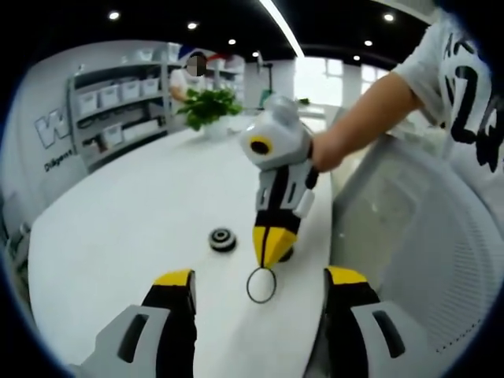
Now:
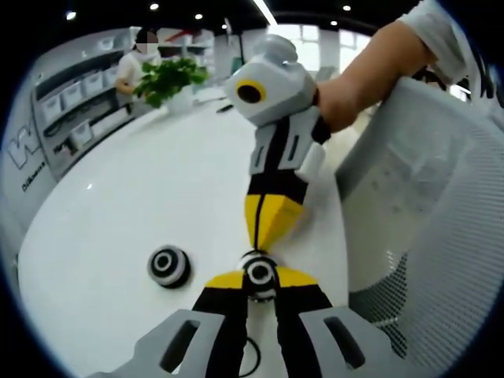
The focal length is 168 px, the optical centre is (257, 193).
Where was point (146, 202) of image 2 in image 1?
[198, 204]
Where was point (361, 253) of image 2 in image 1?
[342, 251]
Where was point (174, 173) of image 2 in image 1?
[219, 188]
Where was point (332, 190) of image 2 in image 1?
[327, 210]
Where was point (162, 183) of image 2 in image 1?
[211, 193]
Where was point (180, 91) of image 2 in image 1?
[218, 120]
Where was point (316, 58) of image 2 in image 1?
[338, 93]
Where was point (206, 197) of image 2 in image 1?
[245, 206]
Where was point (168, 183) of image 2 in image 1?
[215, 193]
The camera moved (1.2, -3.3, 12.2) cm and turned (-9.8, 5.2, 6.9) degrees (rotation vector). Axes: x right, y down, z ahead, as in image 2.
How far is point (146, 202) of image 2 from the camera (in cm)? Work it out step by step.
In image 1: (198, 204)
Lens distortion: too large to triangulate
Depth ≈ 21.7 cm
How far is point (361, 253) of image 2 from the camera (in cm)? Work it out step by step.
In image 1: (342, 251)
Lens distortion: too large to triangulate
Depth ≈ 16.9 cm
